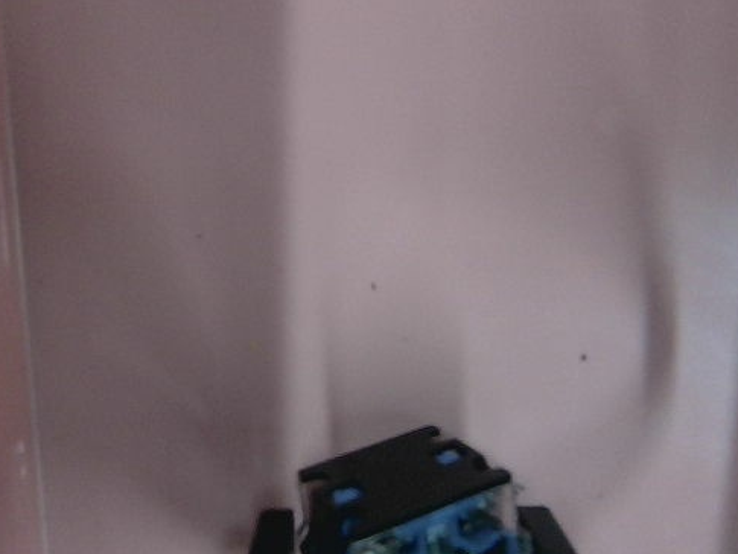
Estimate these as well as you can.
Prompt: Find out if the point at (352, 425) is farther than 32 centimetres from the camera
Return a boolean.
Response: False

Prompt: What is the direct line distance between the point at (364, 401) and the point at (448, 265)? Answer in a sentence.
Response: The distance is about 3.5 centimetres.

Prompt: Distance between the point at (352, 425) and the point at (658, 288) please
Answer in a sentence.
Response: It comes to 7.1 centimetres.

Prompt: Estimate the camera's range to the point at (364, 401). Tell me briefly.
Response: 15.3 centimetres.

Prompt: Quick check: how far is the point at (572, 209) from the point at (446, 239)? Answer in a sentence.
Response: My estimate is 2.6 centimetres.

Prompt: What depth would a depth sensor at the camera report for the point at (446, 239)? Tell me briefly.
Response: Approximately 14.7 centimetres.

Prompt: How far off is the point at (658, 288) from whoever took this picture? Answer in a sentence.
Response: I'd say 14.9 centimetres.

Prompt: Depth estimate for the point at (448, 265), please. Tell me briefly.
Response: About 14.8 centimetres from the camera.

